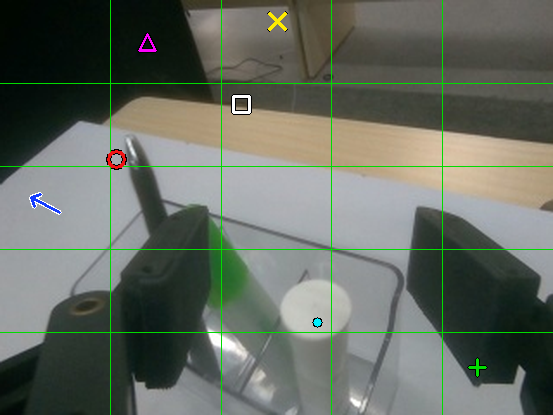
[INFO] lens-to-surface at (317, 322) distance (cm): 13.5
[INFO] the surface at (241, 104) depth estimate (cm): 180.3
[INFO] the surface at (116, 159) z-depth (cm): 42.0
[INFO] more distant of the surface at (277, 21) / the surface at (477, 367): surface at (277, 21)
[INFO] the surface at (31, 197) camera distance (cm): 40.4
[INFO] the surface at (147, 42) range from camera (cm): 131.6
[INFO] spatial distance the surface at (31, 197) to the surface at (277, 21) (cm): 229.2
